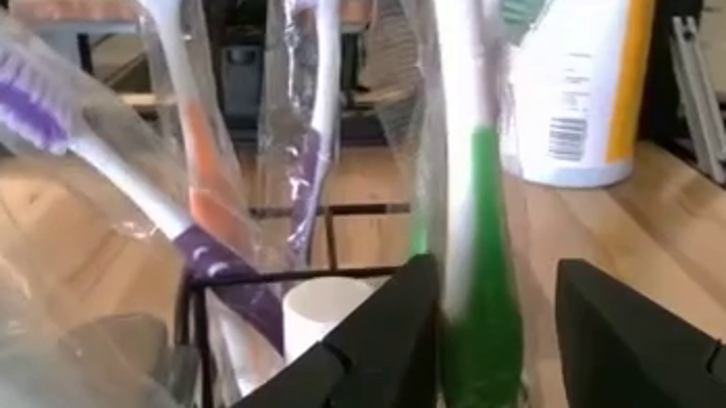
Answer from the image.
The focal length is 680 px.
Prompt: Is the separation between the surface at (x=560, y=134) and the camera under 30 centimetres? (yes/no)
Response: No

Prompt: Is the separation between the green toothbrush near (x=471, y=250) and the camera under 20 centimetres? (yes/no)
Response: Yes

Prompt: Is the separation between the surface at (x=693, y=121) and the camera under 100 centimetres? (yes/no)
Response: Yes

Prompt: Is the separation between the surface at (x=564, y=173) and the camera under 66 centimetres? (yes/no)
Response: Yes

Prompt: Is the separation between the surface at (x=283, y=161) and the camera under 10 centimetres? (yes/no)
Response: No

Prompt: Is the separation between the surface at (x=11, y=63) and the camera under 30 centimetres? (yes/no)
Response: Yes

